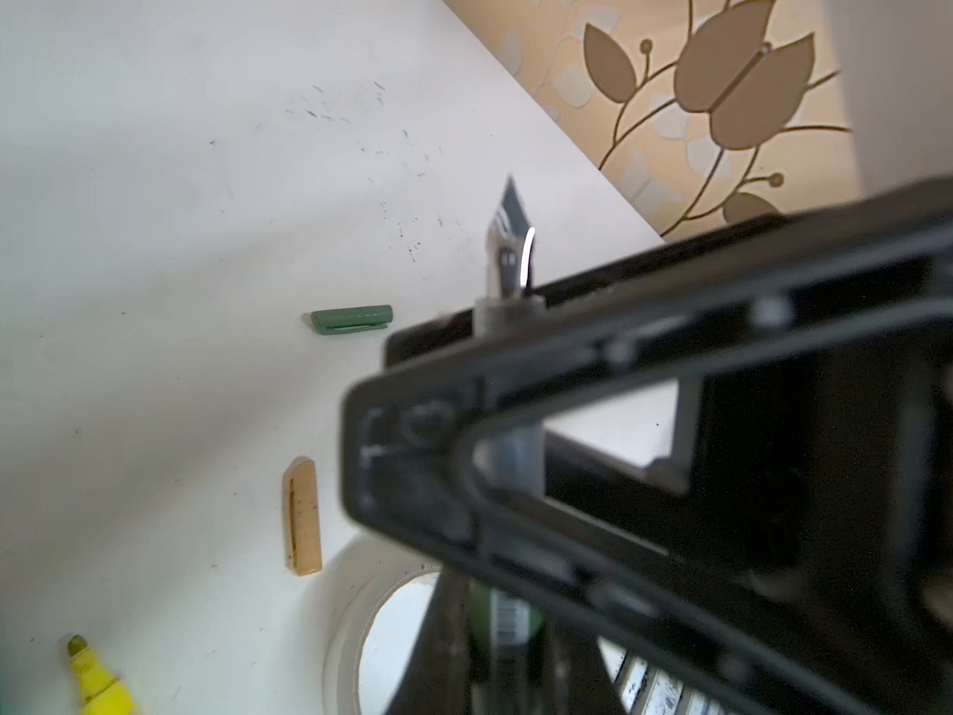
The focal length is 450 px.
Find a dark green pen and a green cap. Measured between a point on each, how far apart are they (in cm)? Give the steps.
Dark green pen: pixel (509, 635), depth ≈ 7.1 cm
Green cap: pixel (351, 319), depth ≈ 33.1 cm
Offset across the image ≈ 12.2 cm
Depth offset = 33.1 - 7.1 = 26.0 cm
Distance = sqrt(offset across the image^2 + depth offset^2) = sqrt(12.2^2 + 26.0^2) = 28.7 cm
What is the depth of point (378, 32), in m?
0.545
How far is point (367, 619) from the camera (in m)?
0.216
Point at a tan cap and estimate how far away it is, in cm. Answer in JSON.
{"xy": [304, 514], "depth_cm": 25.6}
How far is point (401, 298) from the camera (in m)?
0.370
